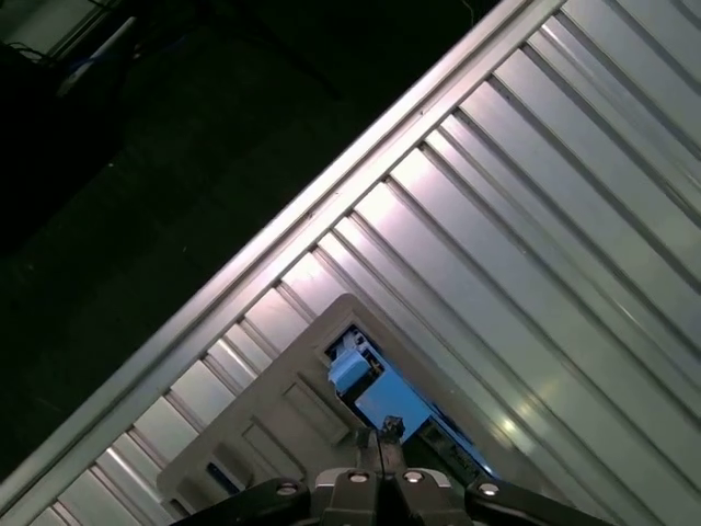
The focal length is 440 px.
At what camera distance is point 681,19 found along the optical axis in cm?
35.3

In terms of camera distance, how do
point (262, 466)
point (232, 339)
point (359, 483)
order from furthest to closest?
point (232, 339) → point (262, 466) → point (359, 483)

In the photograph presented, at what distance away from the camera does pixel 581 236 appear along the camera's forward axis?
13.66 inches

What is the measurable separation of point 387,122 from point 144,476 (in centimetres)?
33.4

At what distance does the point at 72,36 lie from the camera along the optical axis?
1.043 metres

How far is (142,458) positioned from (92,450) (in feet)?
0.130

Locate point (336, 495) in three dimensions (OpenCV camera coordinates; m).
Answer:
(-0.003, 0.054, 0.102)

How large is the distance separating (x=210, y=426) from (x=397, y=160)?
251mm

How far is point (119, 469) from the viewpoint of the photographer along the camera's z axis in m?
0.330

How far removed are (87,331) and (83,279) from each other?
0.447 ft

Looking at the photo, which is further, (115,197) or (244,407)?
(115,197)

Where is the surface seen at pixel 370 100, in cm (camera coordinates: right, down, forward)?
(5.9, -45.6, 117.0)

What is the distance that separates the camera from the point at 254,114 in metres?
1.170

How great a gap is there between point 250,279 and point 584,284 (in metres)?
0.266

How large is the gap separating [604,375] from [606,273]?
0.081 meters

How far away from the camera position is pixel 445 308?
1.126 ft

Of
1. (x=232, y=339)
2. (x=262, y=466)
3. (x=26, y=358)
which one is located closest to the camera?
(x=262, y=466)

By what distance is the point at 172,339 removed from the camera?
1.100ft

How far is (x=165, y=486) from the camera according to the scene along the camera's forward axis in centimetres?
31.8

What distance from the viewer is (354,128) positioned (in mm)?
1163

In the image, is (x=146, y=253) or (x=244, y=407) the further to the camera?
(x=146, y=253)

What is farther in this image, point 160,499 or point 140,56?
point 140,56

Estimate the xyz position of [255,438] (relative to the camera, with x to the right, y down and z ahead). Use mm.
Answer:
(-69, 125, 318)
